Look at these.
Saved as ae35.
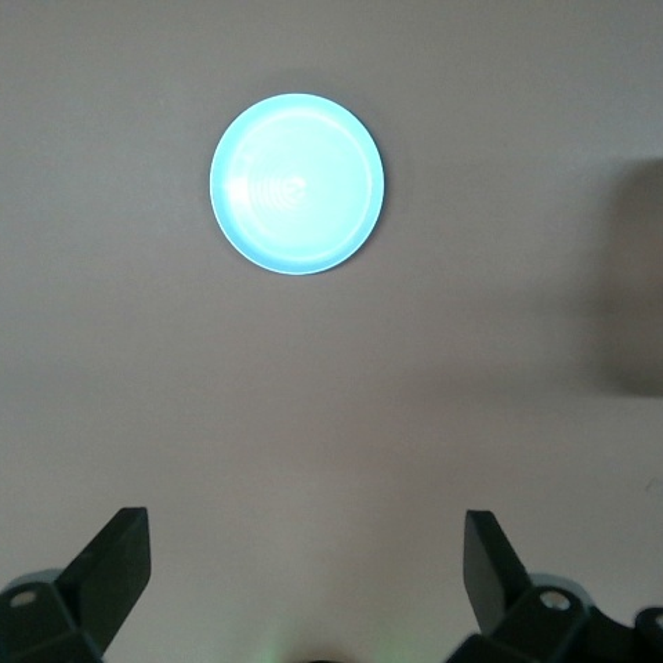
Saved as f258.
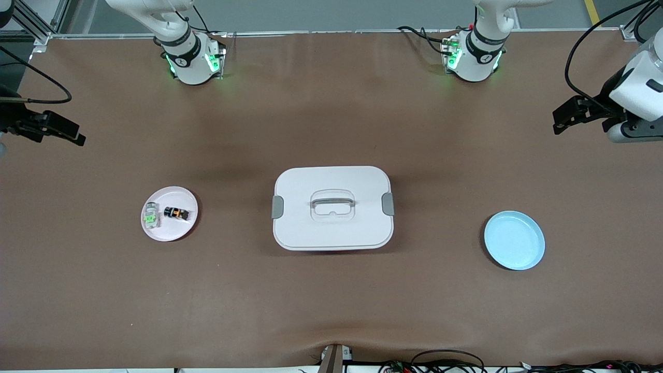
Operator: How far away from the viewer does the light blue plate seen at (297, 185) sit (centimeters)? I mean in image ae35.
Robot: 57.6 centimetres.
